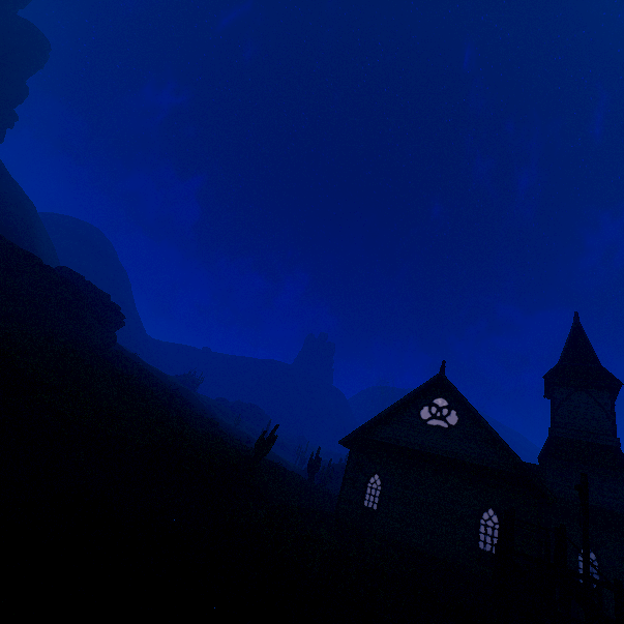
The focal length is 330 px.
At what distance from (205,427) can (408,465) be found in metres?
19.0

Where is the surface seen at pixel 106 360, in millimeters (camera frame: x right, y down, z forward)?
(-16441, 3873, 26204)

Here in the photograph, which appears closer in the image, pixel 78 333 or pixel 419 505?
pixel 419 505

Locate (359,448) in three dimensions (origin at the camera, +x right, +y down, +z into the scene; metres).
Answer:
(2.93, 8.45, 20.38)

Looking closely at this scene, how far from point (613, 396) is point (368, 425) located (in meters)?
15.6

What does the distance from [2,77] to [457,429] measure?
8067 centimetres

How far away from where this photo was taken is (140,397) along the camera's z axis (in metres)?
21.9

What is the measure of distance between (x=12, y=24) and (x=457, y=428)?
88.9 meters

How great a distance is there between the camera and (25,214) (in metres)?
52.0

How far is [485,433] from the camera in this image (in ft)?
58.7

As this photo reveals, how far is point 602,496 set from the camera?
18.7 metres

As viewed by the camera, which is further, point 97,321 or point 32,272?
point 97,321

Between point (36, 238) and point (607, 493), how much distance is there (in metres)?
74.7

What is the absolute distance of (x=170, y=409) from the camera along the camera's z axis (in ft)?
88.7

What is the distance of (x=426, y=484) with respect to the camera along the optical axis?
18.0 metres

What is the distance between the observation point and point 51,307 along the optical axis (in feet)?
90.4

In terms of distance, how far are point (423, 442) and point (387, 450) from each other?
2.16m

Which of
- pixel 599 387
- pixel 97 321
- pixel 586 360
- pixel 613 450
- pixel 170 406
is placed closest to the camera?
pixel 613 450

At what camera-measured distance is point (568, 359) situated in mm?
23901

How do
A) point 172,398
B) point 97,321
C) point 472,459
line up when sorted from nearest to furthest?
point 472,459 < point 172,398 < point 97,321

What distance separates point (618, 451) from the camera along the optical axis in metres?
19.5

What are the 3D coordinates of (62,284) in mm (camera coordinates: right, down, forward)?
(-24783, -2780, 32716)

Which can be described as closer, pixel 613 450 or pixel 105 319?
pixel 613 450
